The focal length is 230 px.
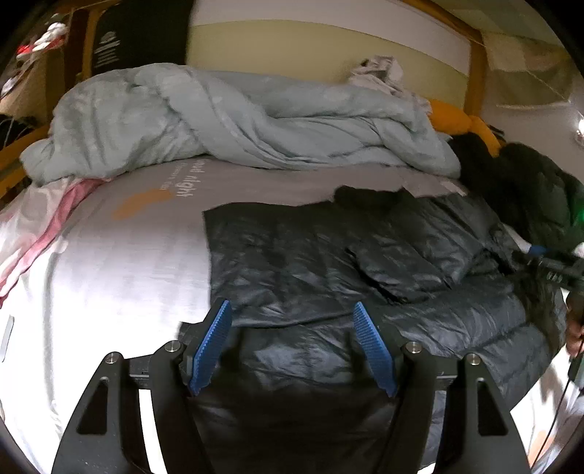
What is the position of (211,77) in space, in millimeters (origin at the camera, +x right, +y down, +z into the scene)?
(-207, -439, 444)

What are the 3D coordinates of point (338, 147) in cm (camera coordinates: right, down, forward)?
(13.0, -26.4, 56.5)

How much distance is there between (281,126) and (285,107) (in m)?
0.116

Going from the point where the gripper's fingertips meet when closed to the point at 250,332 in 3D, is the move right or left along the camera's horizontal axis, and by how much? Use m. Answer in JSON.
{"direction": "left", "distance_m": 0.029}

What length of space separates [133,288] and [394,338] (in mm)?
270

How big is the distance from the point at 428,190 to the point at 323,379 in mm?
596

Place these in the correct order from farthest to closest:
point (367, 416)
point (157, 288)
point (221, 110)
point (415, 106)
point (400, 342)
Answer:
point (415, 106)
point (221, 110)
point (157, 288)
point (367, 416)
point (400, 342)

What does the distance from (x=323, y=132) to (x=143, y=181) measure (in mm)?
488

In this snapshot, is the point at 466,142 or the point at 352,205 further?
the point at 466,142

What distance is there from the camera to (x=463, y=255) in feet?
0.720

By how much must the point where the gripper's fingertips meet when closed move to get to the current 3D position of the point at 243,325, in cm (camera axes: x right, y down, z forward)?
(-3.6, 2.8, 3.1)

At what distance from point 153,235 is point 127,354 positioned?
0.198m

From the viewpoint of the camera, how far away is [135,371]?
6.2 cm

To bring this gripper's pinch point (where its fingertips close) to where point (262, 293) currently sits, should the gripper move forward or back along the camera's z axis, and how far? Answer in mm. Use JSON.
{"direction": "forward", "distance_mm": 56}

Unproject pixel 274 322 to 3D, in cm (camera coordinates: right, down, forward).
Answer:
(-1.2, 6.0, 16.4)

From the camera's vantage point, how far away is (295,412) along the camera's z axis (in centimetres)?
11.0

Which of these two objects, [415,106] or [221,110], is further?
[415,106]

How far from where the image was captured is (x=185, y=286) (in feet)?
0.776

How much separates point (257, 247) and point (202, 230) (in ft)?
0.458

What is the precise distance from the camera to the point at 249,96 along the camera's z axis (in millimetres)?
546

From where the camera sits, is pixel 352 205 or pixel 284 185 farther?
pixel 284 185

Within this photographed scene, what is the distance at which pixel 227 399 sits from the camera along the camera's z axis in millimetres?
110

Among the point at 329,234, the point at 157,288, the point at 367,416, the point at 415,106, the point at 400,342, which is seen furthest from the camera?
the point at 415,106

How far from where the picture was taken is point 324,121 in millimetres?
557

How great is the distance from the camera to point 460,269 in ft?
0.697

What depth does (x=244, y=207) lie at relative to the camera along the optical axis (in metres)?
0.284

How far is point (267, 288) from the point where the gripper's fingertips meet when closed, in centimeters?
6.4
